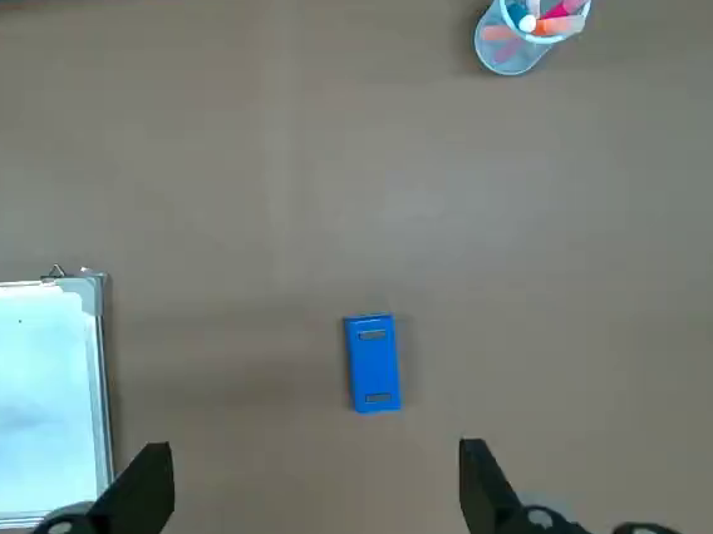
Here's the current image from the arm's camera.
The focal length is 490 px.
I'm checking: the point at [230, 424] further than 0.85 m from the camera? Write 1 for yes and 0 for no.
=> 0
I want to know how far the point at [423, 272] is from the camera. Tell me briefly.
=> Maybe 0.573 m.
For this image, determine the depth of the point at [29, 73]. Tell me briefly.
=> 0.559 m from the camera.
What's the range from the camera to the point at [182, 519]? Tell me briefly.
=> The depth is 0.579 m.
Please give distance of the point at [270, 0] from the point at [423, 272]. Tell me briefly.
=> My estimate is 0.362 m.
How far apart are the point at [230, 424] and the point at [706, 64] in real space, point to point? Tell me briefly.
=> They're about 0.698 m apart.
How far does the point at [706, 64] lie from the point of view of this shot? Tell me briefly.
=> Looks like 0.569 m.
